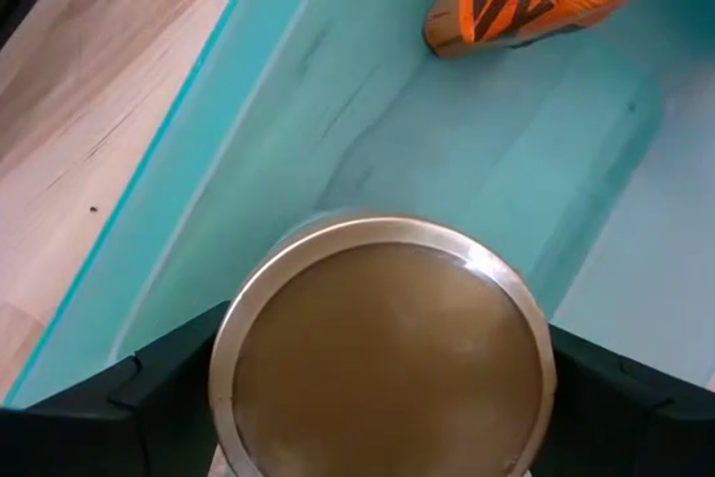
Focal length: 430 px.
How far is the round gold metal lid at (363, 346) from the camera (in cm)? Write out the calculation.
Real span ≈ 5.9 cm
Edges: (216, 348), (548, 345)
Apparent span = sqrt((548 - 216)^2 + (348 - 345)^2) = 332 px
Depth = focal length * real span / apparent span = 430 * 5.9 / 332 = 7.6 cm
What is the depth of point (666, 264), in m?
0.21
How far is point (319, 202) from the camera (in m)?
0.18
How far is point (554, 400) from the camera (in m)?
0.08
